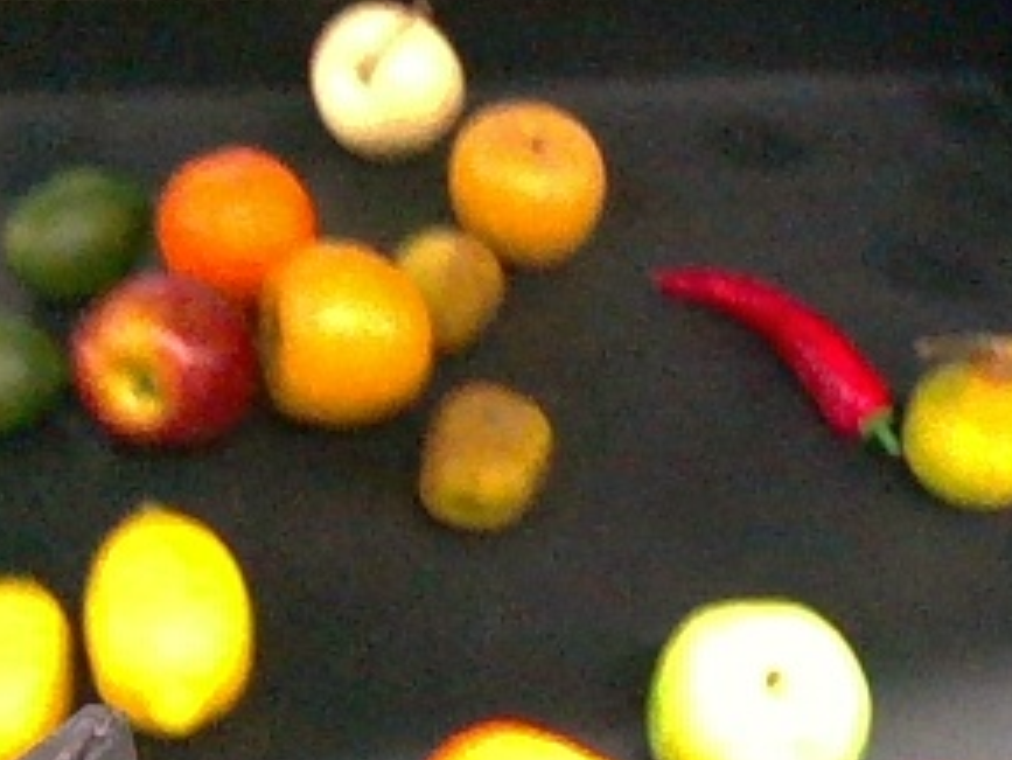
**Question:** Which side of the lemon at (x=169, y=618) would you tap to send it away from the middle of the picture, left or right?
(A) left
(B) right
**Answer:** B

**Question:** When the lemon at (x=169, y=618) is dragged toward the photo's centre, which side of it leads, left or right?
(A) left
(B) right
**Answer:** B

